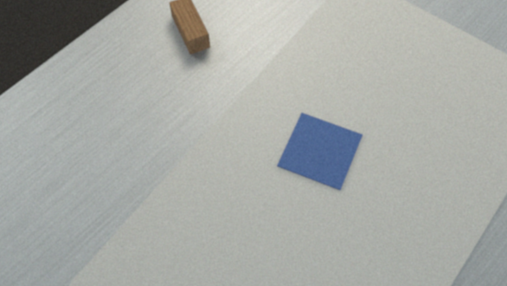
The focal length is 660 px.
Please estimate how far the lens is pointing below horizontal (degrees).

~61°

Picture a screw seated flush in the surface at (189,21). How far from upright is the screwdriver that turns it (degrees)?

~0°

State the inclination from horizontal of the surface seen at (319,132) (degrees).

~0°

